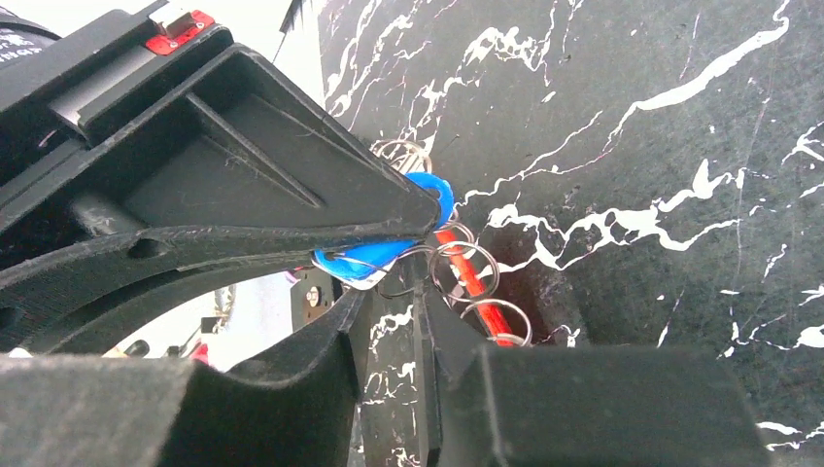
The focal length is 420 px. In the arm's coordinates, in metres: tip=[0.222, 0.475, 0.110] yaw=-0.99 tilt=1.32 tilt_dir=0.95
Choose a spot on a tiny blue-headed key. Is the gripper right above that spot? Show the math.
Tiny blue-headed key: pixel (350, 265)
Going straight down, the gripper lands at: (390, 287)
Offset right in the image ≈ 0.015 m (as if seen from straight overhead; perspective puts the point's pixel left of the landing spot)
Offset up in the image ≈ 0.002 m
Image right, in the arm's axes = (cos(yaw), sin(yaw)) = (cos(-0.99), sin(-0.99)) = (0.549, -0.836)
Image up, in the arm's axes = (-sin(yaw), cos(yaw)) = (0.836, 0.549)
Move = offset right × image right + offset up × image up = 0.015 × (0.549, -0.836) + 0.002 × (0.836, 0.549) = (0.010, -0.011) m
New position = tip + move = (0.222, 0.475) + (0.010, -0.011) = (0.232, 0.464) m
Length of the move = √(0.010² + (-0.011)²) = 0.015 m
Lined up (within 0.02 m)? 0.015 < 0.02, so yes
